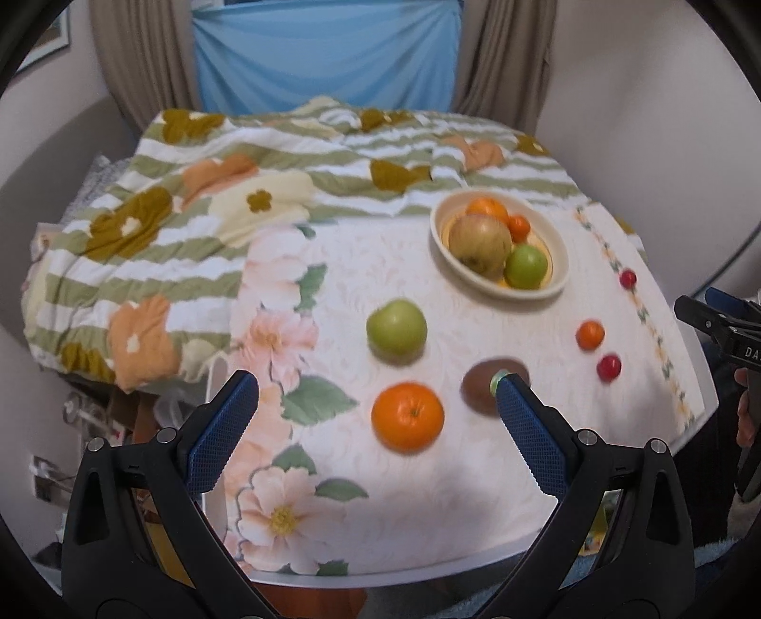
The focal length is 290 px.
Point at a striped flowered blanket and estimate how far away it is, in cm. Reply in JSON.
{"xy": [131, 295], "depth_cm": 52.1}
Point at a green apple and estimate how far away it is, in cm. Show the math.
Pixel: (397, 329)
Opposite edges: (371, 347), (424, 316)
Size in pixels = sqrt((424 - 371)^2 + (347 - 316)^2) = 61 px
Real size ≈ 5.4 cm
Depth = focal length * real size / size in pixels = 290 * 5.4 / 61 = 25.7 cm
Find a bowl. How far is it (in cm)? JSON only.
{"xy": [545, 235], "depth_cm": 37.9}
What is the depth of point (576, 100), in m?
0.856
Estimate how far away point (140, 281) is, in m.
0.546
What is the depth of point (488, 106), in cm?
122.8
